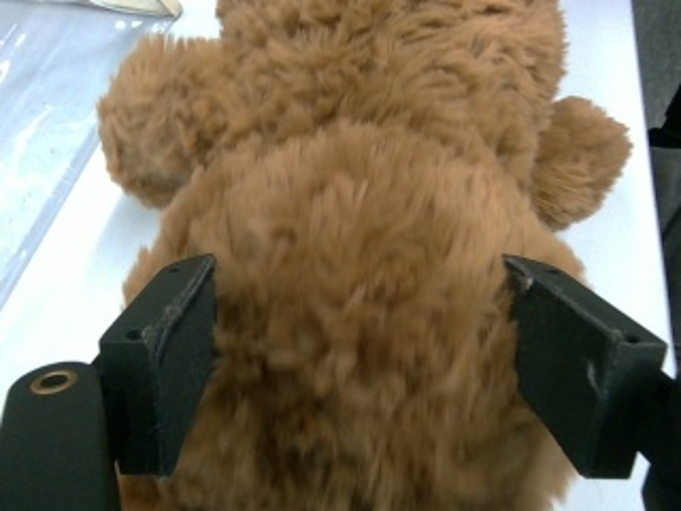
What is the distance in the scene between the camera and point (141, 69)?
0.530 feet

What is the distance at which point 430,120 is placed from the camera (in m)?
0.116

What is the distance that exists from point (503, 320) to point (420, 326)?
17mm

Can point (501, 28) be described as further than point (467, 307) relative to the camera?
Yes

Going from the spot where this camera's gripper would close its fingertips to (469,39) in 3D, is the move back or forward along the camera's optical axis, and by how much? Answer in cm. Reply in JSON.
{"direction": "forward", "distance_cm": 2.9}

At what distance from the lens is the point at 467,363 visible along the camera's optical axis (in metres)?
0.087

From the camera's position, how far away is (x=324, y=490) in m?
0.082

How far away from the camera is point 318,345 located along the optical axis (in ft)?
0.285

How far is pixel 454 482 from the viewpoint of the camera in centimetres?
8.2

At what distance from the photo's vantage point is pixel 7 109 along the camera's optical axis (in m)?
0.268

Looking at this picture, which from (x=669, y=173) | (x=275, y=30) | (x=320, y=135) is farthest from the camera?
(x=669, y=173)

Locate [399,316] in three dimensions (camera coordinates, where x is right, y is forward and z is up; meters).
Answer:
(0.011, 0.088, -0.011)

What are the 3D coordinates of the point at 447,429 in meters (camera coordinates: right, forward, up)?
(0.019, 0.084, -0.031)

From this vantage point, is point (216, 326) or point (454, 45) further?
point (454, 45)

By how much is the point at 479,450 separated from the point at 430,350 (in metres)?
0.020

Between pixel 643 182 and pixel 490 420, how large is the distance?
0.203 metres

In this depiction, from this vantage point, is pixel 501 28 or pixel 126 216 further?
pixel 126 216

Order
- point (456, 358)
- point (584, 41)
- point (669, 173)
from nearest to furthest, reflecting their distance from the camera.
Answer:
point (456, 358) → point (584, 41) → point (669, 173)

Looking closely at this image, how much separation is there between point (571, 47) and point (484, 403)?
0.856 feet

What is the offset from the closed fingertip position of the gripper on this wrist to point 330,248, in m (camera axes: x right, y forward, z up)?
(-0.005, -0.021, 0.009)

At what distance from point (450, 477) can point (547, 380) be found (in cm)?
2.4

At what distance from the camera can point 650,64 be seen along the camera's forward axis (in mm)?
1106

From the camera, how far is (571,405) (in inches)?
2.93

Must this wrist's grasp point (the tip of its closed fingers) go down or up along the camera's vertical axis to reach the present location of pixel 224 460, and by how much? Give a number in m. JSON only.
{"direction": "down", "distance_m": 0.031}

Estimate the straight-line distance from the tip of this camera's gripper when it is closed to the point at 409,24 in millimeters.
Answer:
85

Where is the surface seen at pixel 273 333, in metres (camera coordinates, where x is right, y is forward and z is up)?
(-0.013, 0.089, -0.015)

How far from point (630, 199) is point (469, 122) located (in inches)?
6.09
